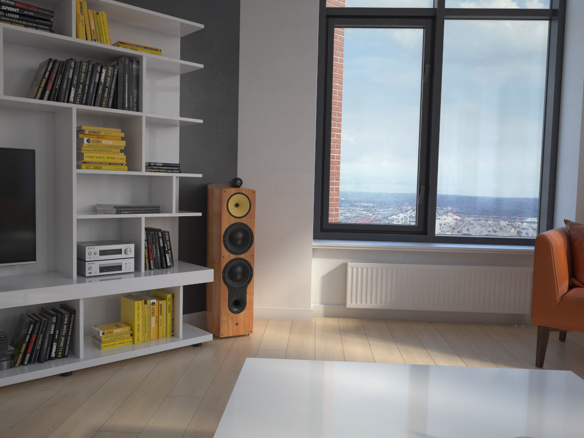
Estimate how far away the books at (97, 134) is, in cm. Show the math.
Endpoints: (76, 134), (123, 133)
Real size ≈ 27.9 cm
Apparent size = √((123 - 76)² + (134 - 133)²) = 47 px
Focal length ≈ 510 px
Depth = focal length · real size / apparent size = 510 · 27.9 / 47 = 302.7 cm
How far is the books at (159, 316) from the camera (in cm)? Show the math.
Endpoints: (158, 297), (162, 337)
Real size ≈ 25.7 cm
Apparent size = √((162 - 158)² + (337 - 297)²) = 40 px
Depth = focal length · real size / apparent size = 510 · 25.7 / 40 = 327.7 cm
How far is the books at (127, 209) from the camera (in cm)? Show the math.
Endpoints: (96, 208), (160, 208)
Real size ≈ 39.4 cm
Apparent size = 160 - 96 = 64 px
Depth = focal length · real size / apparent size = 510 · 39.4 / 64 = 314.0 cm
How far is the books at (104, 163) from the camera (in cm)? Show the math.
Endpoints: (76, 162), (126, 163)
Real size ≈ 29.7 cm
Apparent size = √((126 - 76)² + (163 - 162)²) = 50 px
Depth = focal length · real size / apparent size = 510 · 29.7 / 50 = 302.9 cm
